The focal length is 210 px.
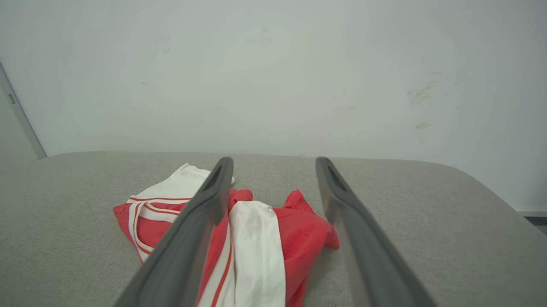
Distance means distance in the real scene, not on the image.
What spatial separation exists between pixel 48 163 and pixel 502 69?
1.212 metres

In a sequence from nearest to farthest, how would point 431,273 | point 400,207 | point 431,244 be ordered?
point 431,273
point 431,244
point 400,207

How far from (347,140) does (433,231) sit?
0.409m

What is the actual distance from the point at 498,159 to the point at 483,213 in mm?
494

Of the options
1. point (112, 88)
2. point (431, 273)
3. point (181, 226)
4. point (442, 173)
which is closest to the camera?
point (181, 226)

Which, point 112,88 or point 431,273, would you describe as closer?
point 431,273

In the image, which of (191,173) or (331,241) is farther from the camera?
(191,173)

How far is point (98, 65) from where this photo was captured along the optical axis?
2.178 feet

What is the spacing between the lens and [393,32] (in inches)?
20.29

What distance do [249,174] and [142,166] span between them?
25.1cm

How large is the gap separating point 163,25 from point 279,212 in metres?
0.637

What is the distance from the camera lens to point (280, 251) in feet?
0.606

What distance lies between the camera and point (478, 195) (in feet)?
1.107

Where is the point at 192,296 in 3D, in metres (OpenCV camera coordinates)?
(-0.024, 0.044, 0.062)

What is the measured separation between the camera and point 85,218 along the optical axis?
1.005 feet

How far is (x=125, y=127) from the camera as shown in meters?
0.748

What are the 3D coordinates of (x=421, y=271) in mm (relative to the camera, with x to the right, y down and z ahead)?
(161, 130, 218)

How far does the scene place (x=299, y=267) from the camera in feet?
0.579

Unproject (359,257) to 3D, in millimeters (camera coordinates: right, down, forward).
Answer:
(26, 32, 63)

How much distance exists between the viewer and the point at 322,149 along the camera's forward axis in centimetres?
67.3

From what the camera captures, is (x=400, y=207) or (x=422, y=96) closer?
(x=400, y=207)

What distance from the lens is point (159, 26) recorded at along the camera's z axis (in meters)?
0.589

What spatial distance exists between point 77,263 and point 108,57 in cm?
66.6
